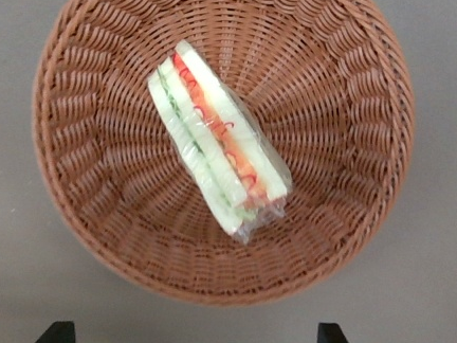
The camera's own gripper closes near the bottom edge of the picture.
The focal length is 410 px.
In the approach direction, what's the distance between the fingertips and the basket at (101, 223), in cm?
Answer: about 19.9 centimeters
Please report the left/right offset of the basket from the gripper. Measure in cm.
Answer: 10.0 centimeters to the left
